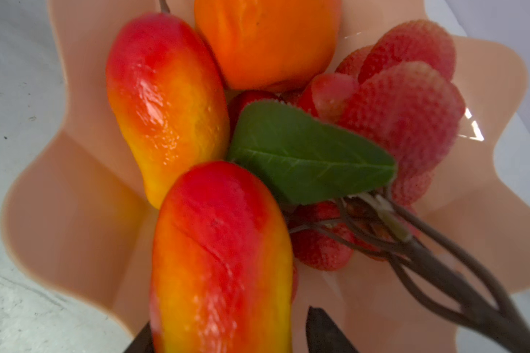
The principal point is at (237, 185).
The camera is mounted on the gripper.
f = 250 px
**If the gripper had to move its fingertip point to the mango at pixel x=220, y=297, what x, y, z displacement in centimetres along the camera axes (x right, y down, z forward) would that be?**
(-0.3, -2.2, -2.9)

